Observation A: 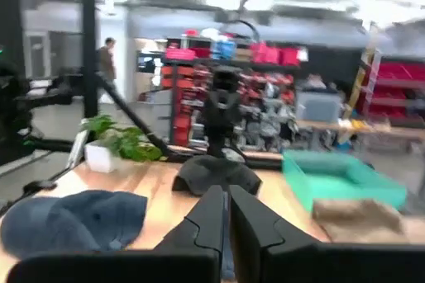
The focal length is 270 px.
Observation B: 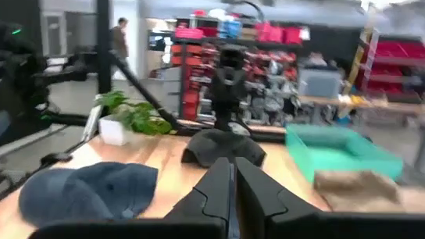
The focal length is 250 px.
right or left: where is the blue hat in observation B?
left

